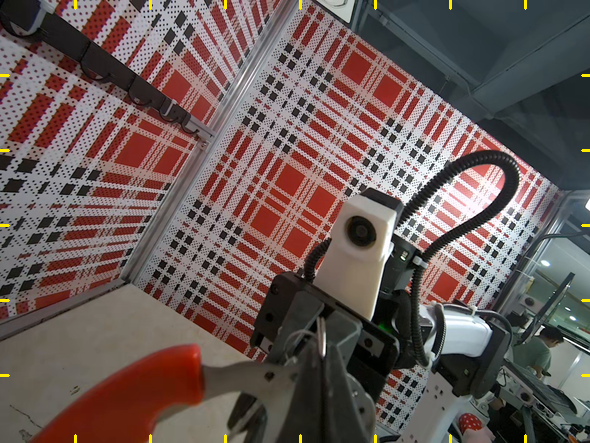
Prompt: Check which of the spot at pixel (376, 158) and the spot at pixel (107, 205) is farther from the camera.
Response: The spot at pixel (376, 158).

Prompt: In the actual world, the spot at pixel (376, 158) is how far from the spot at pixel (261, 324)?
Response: 66.7cm.

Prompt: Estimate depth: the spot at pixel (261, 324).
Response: 19.2cm.

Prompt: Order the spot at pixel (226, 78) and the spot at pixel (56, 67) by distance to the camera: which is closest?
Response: The spot at pixel (56, 67).

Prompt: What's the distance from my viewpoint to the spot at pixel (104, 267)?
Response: 70.3cm.

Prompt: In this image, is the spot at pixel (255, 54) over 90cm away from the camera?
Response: No.

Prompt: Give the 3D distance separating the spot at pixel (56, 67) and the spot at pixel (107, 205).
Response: 30.0cm.

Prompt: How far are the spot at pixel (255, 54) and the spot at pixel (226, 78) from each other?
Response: 12.2cm.

